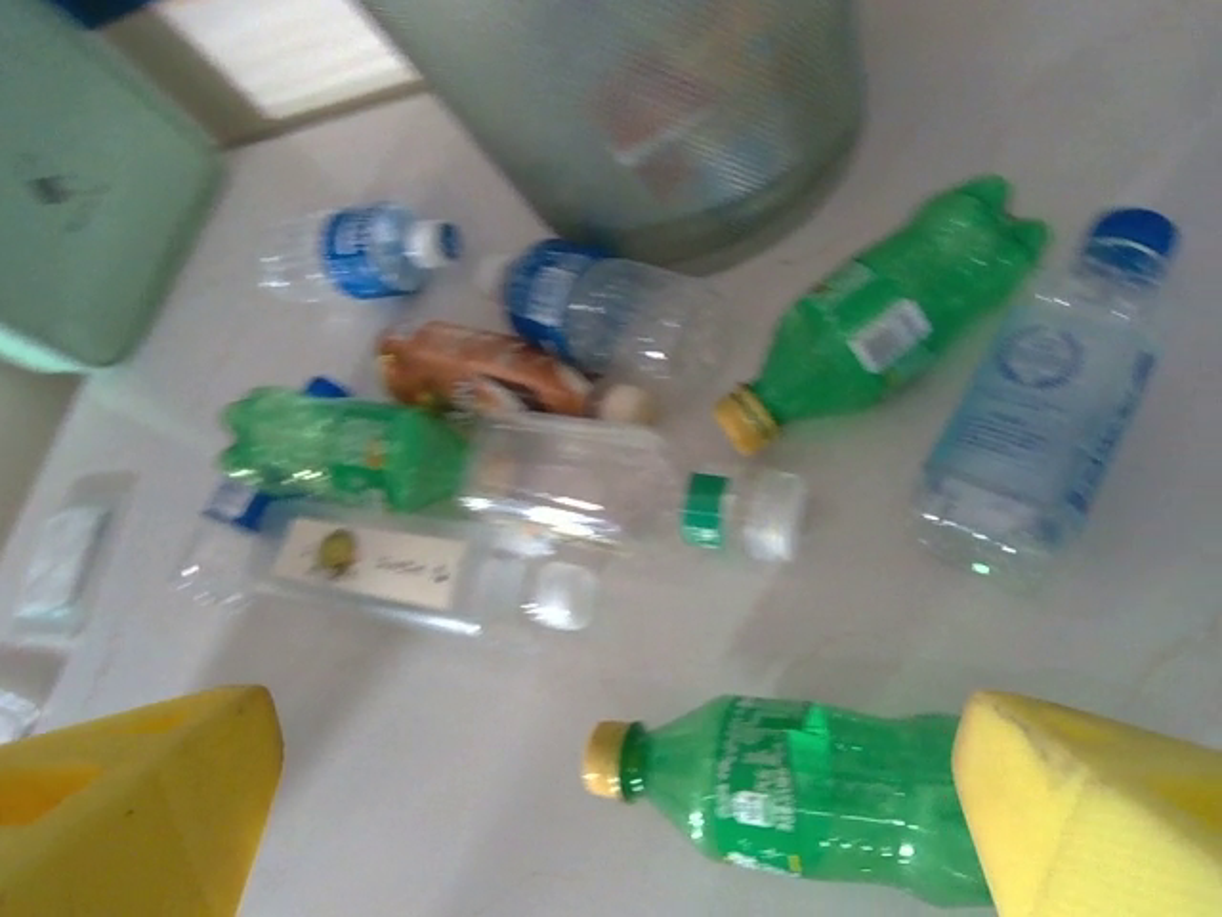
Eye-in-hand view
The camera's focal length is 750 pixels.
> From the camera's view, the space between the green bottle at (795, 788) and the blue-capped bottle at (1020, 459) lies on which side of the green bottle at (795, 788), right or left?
right
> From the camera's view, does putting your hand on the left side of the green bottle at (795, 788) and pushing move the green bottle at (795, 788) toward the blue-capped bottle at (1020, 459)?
yes
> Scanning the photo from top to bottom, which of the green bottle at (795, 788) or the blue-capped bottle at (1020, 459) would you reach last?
the green bottle
